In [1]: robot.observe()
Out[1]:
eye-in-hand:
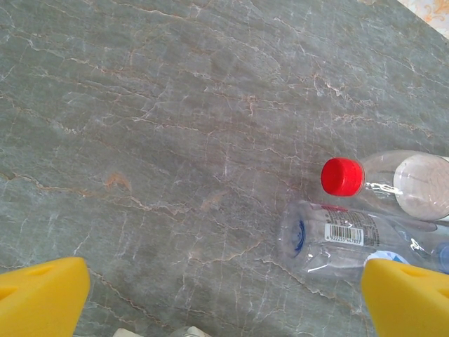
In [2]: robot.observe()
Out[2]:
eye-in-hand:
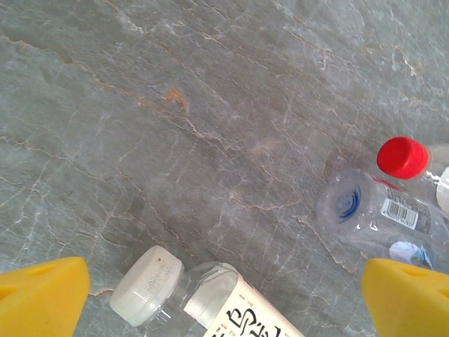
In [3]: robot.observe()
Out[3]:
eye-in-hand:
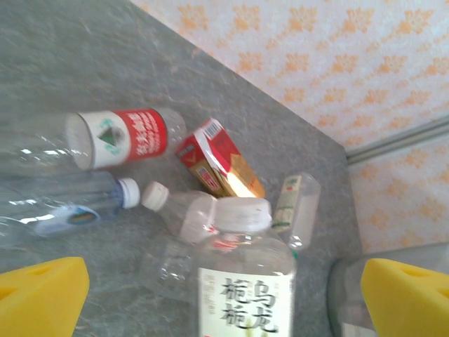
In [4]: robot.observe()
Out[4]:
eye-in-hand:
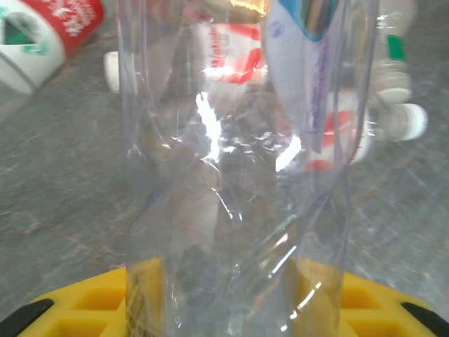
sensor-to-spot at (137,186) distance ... 22.1 cm.
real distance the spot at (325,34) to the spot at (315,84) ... 5.7 cm.
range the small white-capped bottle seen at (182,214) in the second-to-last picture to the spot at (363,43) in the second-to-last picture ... 46.1 cm.
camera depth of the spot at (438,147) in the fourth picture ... 28.4 cm.
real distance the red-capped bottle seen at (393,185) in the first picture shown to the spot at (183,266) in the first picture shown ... 17.9 cm.
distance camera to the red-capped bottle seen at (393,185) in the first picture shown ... 22.3 cm.
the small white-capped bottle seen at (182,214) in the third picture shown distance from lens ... 32.6 cm.
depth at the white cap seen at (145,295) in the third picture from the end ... 13.7 cm.
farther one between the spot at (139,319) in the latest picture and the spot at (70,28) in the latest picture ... The spot at (70,28) in the latest picture.
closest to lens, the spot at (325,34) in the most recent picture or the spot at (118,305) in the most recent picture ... The spot at (118,305) in the most recent picture.
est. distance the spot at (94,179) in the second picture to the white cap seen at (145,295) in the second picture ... 7.8 cm.
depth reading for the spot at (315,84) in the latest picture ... 22.1 cm.
